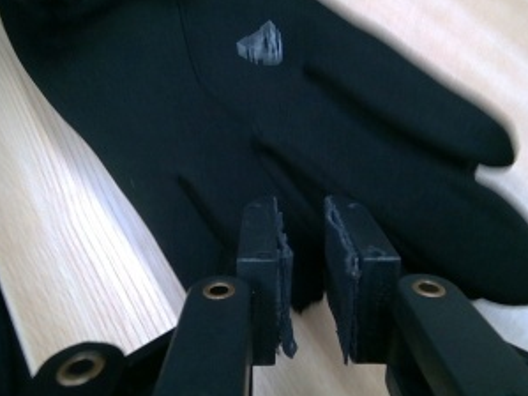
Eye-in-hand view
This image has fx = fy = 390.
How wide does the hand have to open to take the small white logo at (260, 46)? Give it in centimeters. A grasp on the small white logo at (260, 46) requires a jaw opening of about 1.8 centimeters.
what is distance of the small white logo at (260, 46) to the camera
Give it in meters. The small white logo at (260, 46) has a depth from the camera of 0.148 meters.
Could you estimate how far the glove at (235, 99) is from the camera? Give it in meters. From the lens, the glove at (235, 99) is about 0.137 meters away.
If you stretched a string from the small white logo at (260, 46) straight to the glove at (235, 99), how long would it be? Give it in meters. Between the small white logo at (260, 46) and the glove at (235, 99), the distance is 0.027 meters.
